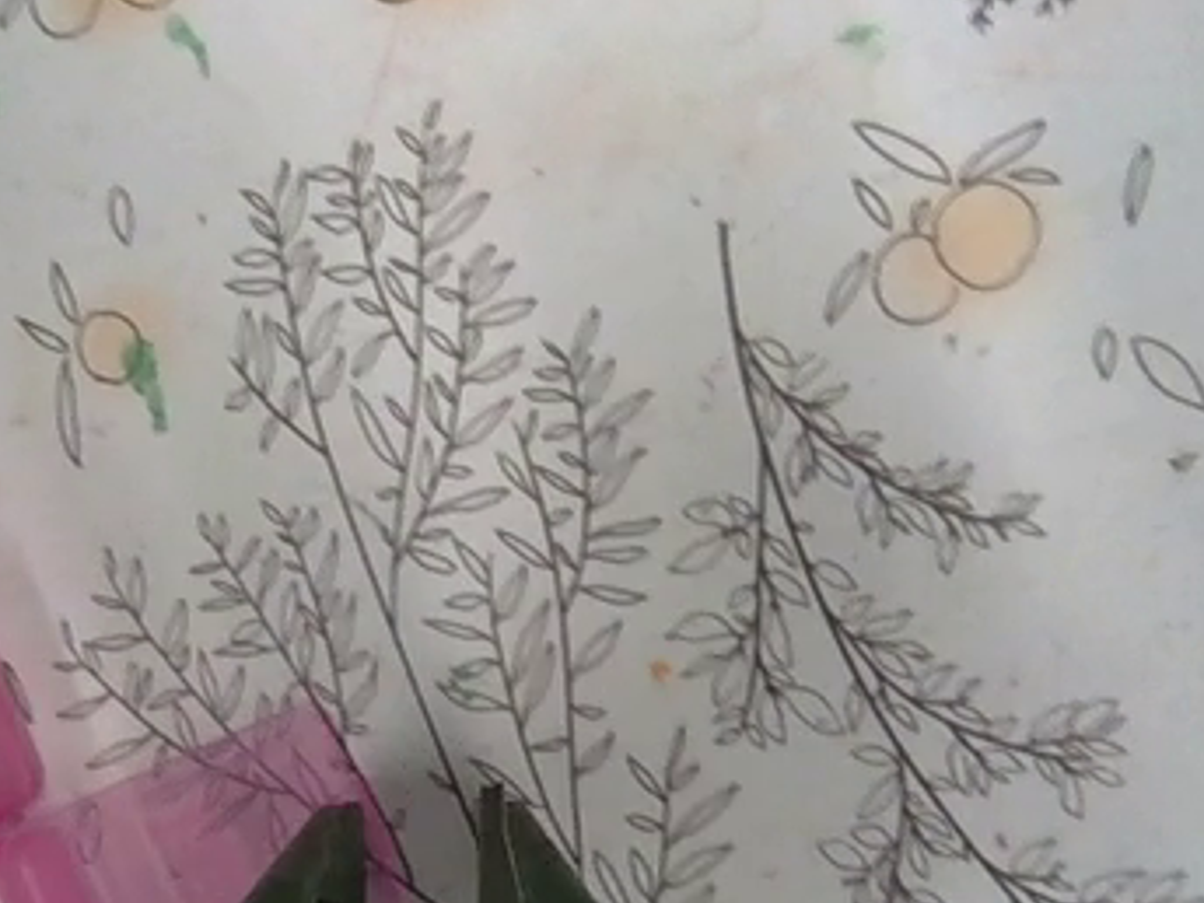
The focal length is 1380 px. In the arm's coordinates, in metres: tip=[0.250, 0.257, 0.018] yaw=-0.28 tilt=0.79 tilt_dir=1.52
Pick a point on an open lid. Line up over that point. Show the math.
Open lid: pixel (232, 792)
Where the gripper would land: (434, 821)
Error right in the image ≈ -0.024 m
Error up in the image ≈ 0.003 m
Image right, in the arm's axes = (cos(yaw), sin(yaw)) = (cos(-0.28), sin(-0.28)) = (0.961, -0.276)
Image up, in the arm's axes = (-sin(yaw), cos(yaw)) = (0.276, 0.961)
Move = error right * image right + error up * image up = -0.024 * (0.961, -0.276) + 0.003 * (0.276, 0.961) = (-0.022, 0.010) m
New position = tip + move = (0.250, 0.257) + (-0.022, 0.010) = (0.228, 0.267) m
Length of the move = sqrt((-0.022)^2 + 0.010^2) = 0.024 m
Already lined up (within 0.02 m)? 0.024 >= 0.02, so no
